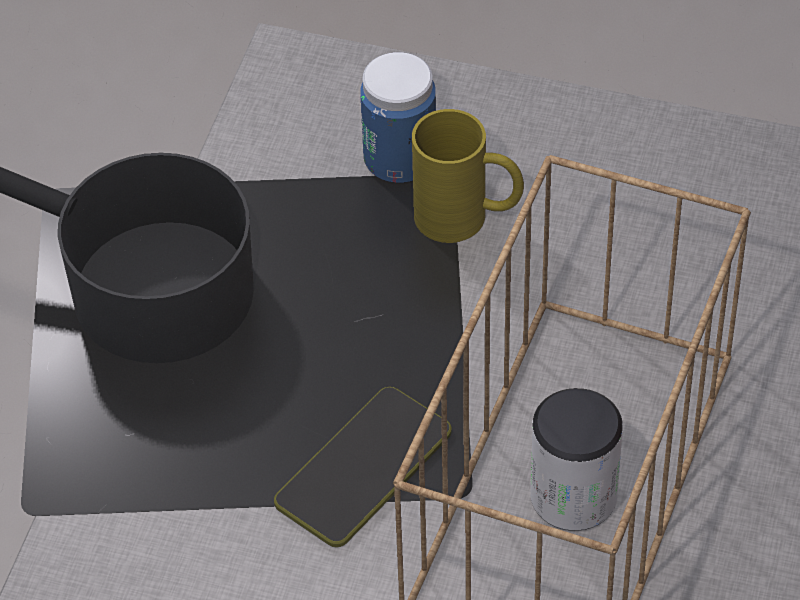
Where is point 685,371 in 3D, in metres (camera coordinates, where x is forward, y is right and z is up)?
(1.979, 0.224, -0.056)

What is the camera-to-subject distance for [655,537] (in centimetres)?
211.7

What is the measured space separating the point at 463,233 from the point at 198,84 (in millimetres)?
1453

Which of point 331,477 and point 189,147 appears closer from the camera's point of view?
point 331,477

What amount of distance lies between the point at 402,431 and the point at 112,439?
254 mm

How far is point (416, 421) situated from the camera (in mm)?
2195

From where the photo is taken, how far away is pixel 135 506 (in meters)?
2.156

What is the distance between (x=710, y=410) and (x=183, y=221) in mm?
523

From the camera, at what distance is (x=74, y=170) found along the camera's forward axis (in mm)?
3610

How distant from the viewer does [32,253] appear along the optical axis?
351.4 centimetres

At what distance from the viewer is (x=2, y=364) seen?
339.3 cm

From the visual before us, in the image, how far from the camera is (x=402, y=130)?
91.17 inches

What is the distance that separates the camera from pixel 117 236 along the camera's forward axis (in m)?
2.340

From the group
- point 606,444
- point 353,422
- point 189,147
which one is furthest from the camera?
point 189,147

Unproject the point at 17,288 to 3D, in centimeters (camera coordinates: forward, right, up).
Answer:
(347.5, -52.8, 1.6)

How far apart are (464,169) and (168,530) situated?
0.420 m

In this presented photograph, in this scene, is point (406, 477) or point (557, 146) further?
point (557, 146)
